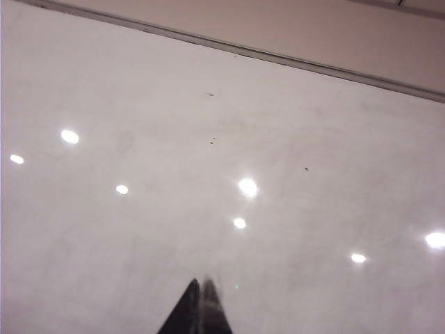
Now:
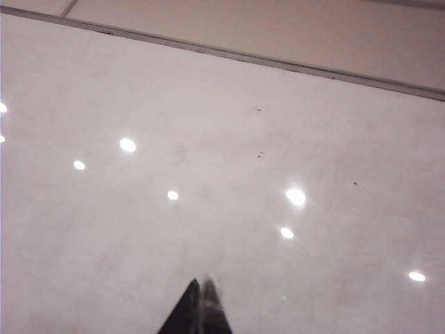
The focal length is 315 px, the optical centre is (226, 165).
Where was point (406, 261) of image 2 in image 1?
[354, 244]
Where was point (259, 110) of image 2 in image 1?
[211, 95]
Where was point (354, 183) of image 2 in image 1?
[306, 169]
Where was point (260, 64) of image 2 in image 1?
[211, 47]
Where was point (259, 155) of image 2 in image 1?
[211, 142]
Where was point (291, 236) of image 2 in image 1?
[244, 225]
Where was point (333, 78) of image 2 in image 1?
[285, 64]
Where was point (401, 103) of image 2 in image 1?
[349, 90]
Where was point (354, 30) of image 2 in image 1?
[305, 16]
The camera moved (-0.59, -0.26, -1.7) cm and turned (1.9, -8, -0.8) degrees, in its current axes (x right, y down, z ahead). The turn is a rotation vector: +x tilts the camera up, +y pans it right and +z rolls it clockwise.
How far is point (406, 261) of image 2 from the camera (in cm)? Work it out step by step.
Same point in image 1: (354, 244)
Lens distortion: small
With the camera's turn undone = (354, 244) rotated by (-1.9, 8, 0.8) degrees = (409, 264)
Parallax in x = 409 - 406 = 3 px, too small to triangulate
Estimated depth ~ 36.5 cm
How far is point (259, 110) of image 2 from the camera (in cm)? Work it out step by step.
Same point in image 1: (211, 95)
Lens distortion: small
With the camera's turn undone = (211, 95) rotated by (-1.9, 8, 0.8) degrees = (256, 106)
Parallax in y = 106 - 110 = -4 px, too small to triangulate
Estimated depth ~ 47.7 cm
